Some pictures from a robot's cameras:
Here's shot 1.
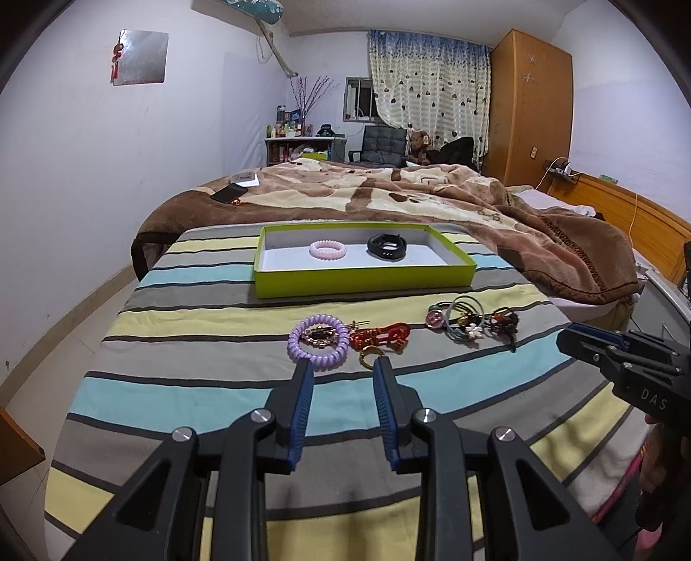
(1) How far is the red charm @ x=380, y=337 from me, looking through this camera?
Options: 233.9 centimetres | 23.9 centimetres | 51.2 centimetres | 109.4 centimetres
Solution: 23.9 centimetres
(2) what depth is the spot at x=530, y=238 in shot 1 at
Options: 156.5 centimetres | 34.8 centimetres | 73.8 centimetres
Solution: 73.8 centimetres
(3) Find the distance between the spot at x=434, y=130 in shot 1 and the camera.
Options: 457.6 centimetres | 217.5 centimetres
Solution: 217.5 centimetres
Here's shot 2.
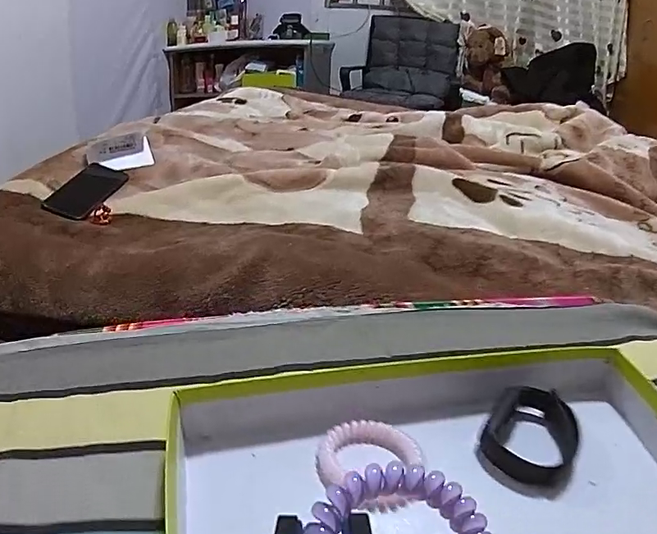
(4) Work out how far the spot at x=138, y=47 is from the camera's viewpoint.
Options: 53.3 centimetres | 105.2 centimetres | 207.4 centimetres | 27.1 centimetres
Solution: 207.4 centimetres
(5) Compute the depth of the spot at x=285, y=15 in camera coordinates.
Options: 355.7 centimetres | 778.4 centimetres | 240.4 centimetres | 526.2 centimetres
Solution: 240.4 centimetres
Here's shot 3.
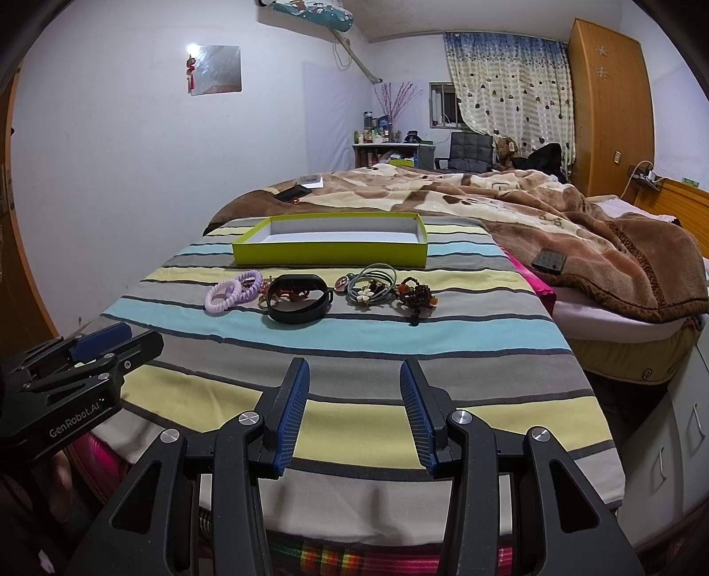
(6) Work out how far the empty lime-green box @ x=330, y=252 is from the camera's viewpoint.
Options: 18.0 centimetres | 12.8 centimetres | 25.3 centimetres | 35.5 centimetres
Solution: 35.5 centimetres
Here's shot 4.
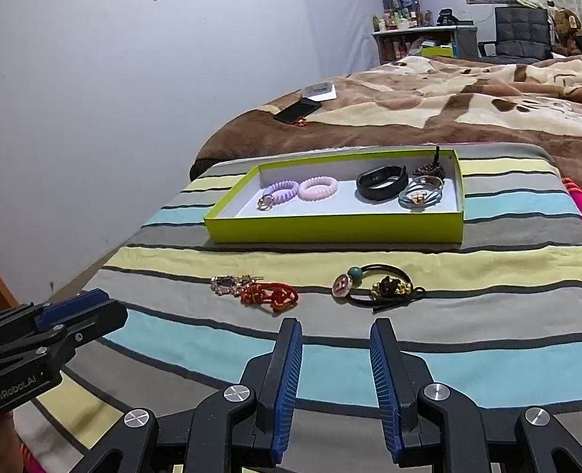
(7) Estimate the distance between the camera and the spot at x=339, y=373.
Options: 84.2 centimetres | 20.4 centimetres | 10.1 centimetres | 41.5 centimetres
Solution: 20.4 centimetres
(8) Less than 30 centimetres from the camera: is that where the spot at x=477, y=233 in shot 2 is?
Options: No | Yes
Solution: No
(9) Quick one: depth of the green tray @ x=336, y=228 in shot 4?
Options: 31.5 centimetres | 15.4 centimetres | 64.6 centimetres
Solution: 31.5 centimetres
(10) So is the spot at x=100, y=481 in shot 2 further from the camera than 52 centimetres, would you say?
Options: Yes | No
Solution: No
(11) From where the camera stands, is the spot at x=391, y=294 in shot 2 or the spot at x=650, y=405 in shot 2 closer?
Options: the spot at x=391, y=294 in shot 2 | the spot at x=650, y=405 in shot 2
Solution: the spot at x=650, y=405 in shot 2
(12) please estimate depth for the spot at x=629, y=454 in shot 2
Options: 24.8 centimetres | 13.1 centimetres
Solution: 24.8 centimetres
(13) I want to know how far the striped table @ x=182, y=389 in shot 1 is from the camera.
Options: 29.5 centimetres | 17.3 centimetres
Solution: 17.3 centimetres
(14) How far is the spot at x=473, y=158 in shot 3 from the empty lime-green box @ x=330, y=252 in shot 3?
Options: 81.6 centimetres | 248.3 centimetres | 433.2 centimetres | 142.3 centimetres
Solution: 248.3 centimetres
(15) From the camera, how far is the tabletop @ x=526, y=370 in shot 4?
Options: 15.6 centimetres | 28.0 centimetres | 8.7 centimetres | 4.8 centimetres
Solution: 15.6 centimetres
